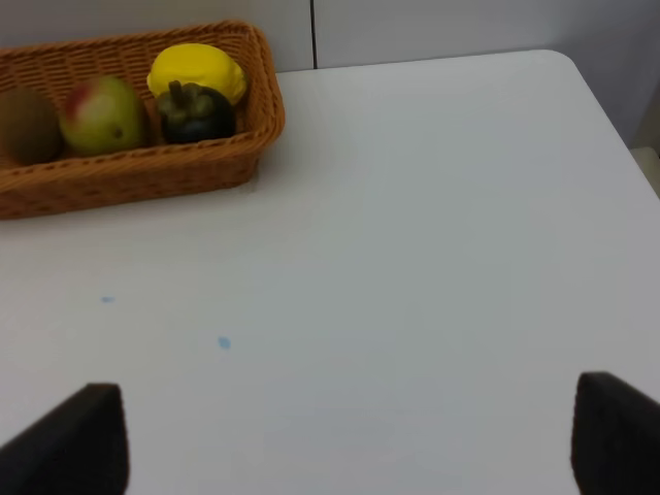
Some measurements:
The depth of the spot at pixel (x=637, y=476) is 0.096 metres.
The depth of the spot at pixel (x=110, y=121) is 0.521 metres.
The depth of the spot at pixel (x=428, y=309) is 0.450 metres.
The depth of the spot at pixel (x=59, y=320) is 0.456 metres.
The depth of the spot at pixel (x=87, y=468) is 0.103 metres.
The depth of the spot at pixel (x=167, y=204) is 0.532 metres.
